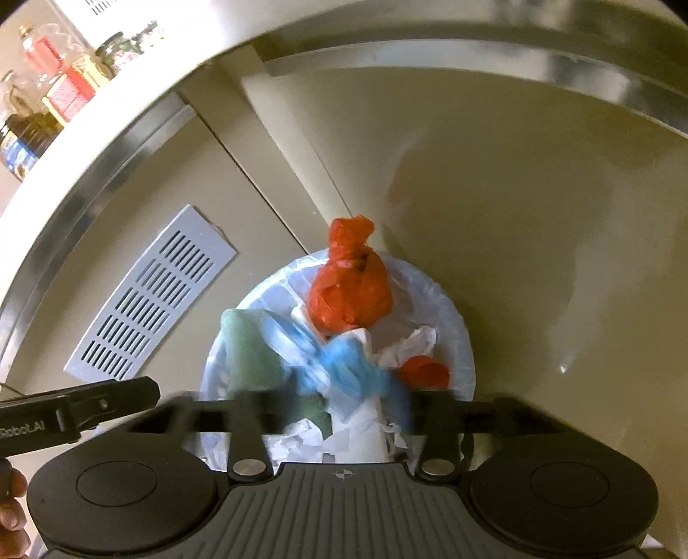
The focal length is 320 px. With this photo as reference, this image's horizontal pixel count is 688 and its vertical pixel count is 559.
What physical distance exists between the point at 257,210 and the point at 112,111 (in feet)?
0.61

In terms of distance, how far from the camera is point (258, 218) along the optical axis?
331 mm

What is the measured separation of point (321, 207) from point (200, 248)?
146mm

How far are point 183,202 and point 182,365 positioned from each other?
196 millimetres

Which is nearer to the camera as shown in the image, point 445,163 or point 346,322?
point 445,163

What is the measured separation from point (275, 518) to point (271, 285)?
0.941 ft

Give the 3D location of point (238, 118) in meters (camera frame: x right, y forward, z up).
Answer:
(-0.099, 0.259, 0.170)

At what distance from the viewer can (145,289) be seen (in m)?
0.28

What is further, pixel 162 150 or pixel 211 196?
pixel 211 196

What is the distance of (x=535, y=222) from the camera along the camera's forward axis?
13.0 cm

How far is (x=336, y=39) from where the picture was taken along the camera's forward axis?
0.12 m

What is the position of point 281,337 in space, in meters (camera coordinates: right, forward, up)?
(-0.033, 0.169, -0.022)

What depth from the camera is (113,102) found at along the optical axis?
0.16 metres

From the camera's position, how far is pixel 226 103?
9.57 inches

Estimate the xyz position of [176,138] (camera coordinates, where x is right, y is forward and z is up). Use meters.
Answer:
(-0.147, 0.231, 0.140)

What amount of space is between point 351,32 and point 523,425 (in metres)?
0.17

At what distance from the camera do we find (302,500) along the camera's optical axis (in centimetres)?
4.8

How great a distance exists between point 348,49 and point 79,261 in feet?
0.90

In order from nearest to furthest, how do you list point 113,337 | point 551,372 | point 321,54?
point 321,54 → point 551,372 → point 113,337

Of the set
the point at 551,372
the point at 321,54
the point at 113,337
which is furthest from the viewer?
the point at 113,337

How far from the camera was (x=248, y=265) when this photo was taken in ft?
1.15

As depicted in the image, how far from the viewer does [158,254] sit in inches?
10.76
